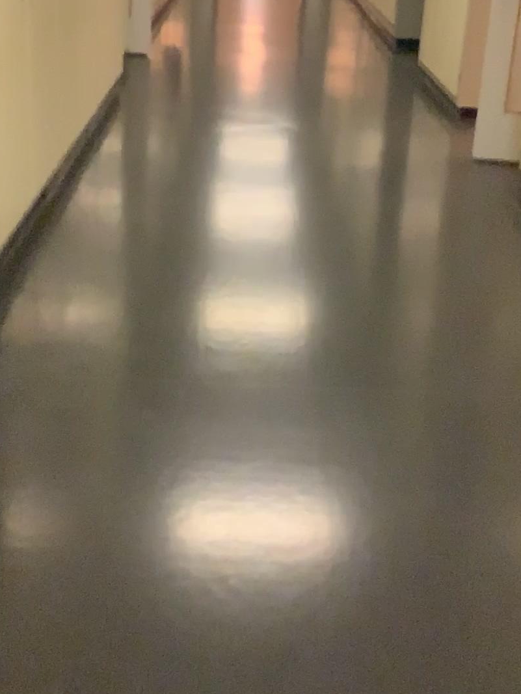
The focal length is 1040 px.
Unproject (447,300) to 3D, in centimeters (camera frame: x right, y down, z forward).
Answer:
(68, -17, 377)

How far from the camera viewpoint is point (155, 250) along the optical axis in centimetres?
405

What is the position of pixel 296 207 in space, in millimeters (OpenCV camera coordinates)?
(162, -628, 4646)

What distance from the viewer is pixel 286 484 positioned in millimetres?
2621

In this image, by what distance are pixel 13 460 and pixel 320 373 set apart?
100 centimetres

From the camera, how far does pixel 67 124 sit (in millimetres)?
4817

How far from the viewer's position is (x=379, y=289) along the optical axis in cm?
382

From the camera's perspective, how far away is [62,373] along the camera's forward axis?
3.10 meters

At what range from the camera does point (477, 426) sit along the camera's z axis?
2.93 meters

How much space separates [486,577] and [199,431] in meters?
0.89

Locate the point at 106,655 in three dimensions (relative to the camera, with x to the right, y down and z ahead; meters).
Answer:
(-0.29, 0.58, 2.03)

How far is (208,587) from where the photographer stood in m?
2.23

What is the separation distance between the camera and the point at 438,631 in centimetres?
214

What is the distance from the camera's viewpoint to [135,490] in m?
2.57
